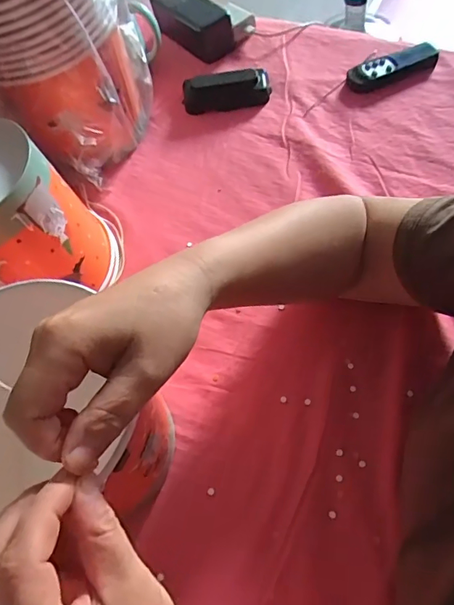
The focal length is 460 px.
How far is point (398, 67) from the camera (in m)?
0.552
